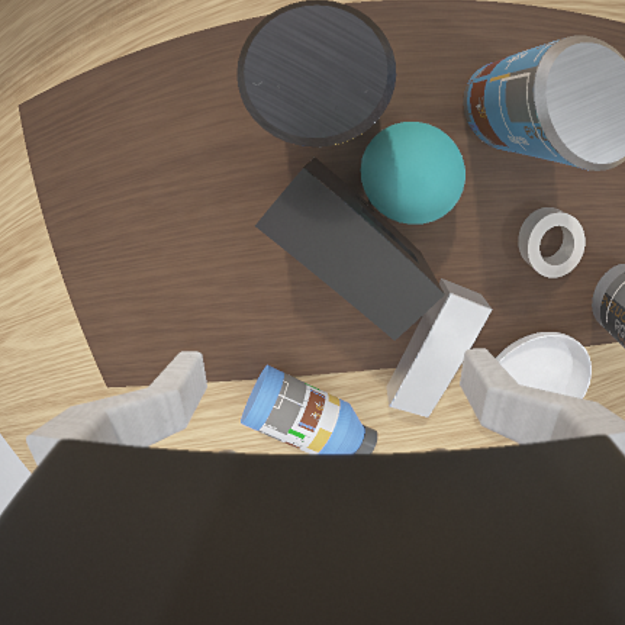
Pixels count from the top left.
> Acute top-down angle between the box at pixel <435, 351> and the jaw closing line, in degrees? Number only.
70
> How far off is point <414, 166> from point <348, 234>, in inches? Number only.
2.1
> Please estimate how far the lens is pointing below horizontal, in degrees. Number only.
64
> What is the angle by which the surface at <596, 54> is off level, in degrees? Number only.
0
